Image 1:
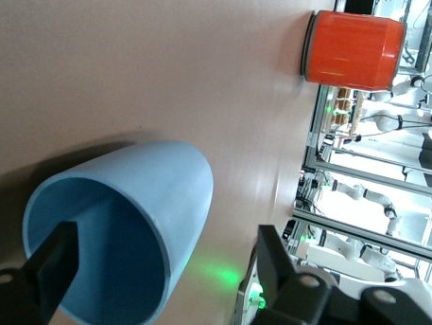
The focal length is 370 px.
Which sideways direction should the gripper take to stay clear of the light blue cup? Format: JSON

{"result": "right"}

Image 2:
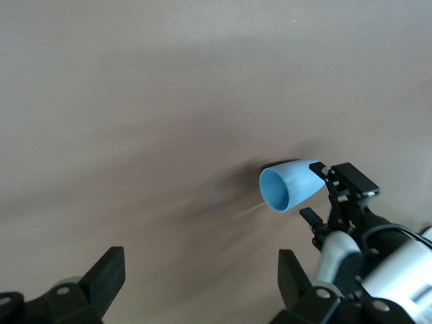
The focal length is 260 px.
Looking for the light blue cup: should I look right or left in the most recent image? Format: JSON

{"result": "right"}

